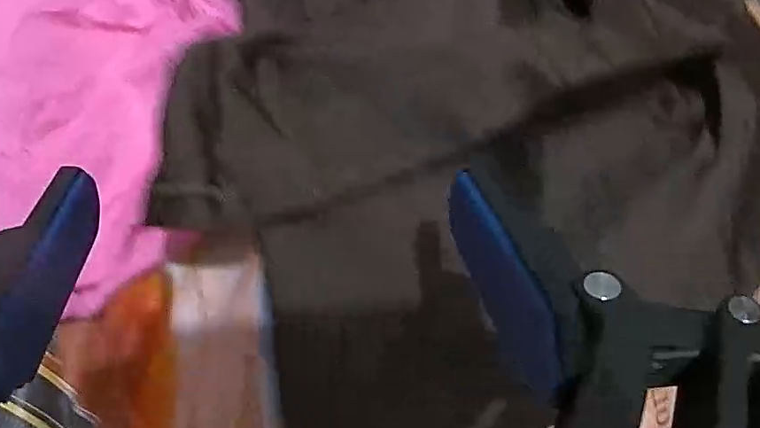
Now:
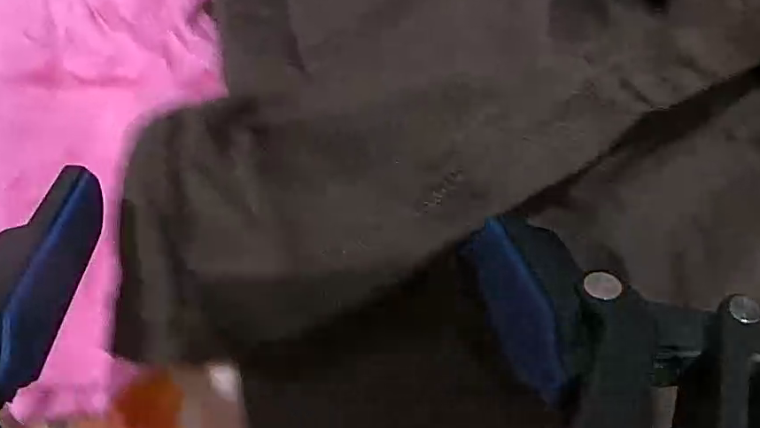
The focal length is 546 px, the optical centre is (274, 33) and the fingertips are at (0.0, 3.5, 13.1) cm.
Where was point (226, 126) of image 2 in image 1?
[254, 56]
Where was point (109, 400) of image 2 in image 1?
[103, 298]
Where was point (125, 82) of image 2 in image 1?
[136, 31]
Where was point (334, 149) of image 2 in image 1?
[335, 81]
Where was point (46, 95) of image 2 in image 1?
[68, 33]
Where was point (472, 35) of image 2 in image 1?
[440, 14]
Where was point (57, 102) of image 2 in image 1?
[76, 40]
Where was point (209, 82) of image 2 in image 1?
[223, 29]
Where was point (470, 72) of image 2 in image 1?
[437, 39]
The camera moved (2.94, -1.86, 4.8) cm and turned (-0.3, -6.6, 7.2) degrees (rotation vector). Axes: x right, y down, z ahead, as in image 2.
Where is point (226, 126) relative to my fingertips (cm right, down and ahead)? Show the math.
In image 1: (254, 56)
Lens distortion: small
Corrected for the turn = (254, 56) rotated by (0.3, 6.6, -7.2) degrees = (320, 52)
Shift in x = 320 − 226 = 94 px
Pixels from centre = 320 − 274 = 46 px
Depth = (focal length × move right − pixels from centre × move ahead) ÷ shift = (546 × 2.94 − 46 × 4.8) ÷ 94 = (1605.24 − 220.8) ÷ 94 = 1384.44 ÷ 94 = 14.7 cm
Right of the camera = (x − centre x) × depth ÷ focal length = (226 − 274) × 14.7 ÷ 546 = -1.3 cm
Down from the camera = (y − centre y) × depth ÷ focal length = (126 − 33) × 14.7 ÷ 546 = 2.5 cm
From the fingertips = (right, down, depth) − fingertips = (-1.3, 2.5, 14.7) − (0.0, 3.5, 13.1) = (-1.3, -1.0, 1.6) cm
Between the fingers? no
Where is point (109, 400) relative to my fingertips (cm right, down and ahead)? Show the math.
In image 1: (103, 298)
Lens distortion: too large to triangulate
Estimated depth ≈ 16.9 cm
Right of the camera ≈ -6.4 cm
Down from the camera ≈ 14.2 cm
From the fingertips = (right, down, depth) − fingertips = (-6.4, 14.2, 16.9) − (0.0, 3.5, 13.1) = (-6.4, 10.7, 3.8) cm
Between the fingers? no
